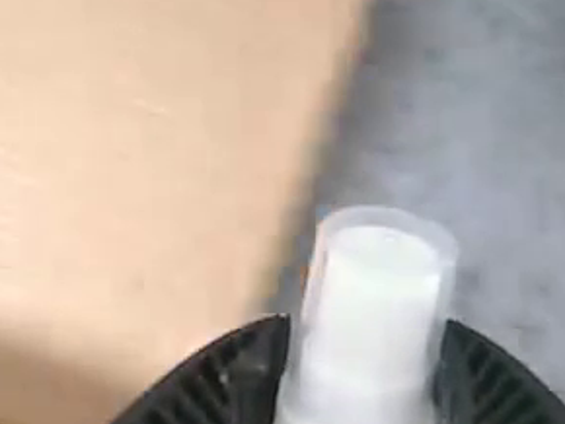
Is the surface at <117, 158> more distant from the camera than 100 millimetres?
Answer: Yes
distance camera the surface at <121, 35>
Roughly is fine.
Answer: 205 millimetres
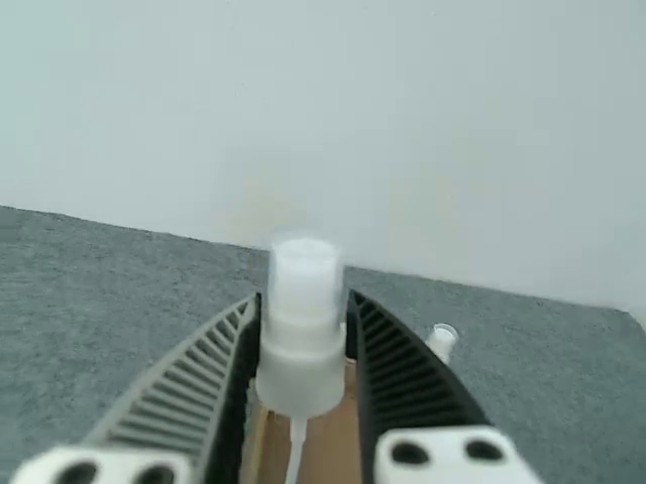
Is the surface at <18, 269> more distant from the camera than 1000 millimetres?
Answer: No
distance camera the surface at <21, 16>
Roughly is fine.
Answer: 421 millimetres
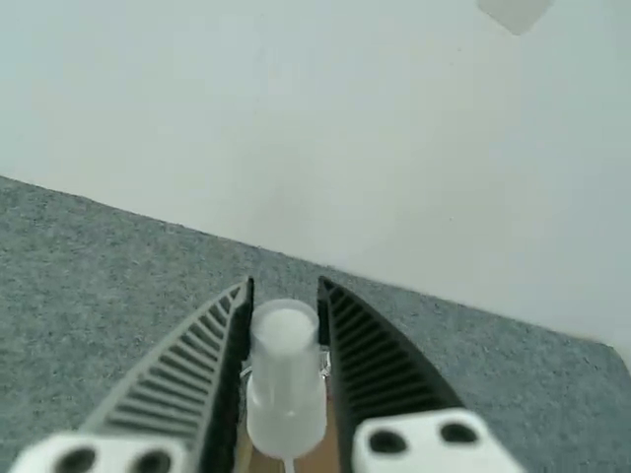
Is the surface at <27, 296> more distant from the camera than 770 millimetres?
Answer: No
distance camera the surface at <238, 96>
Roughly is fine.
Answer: 457 millimetres
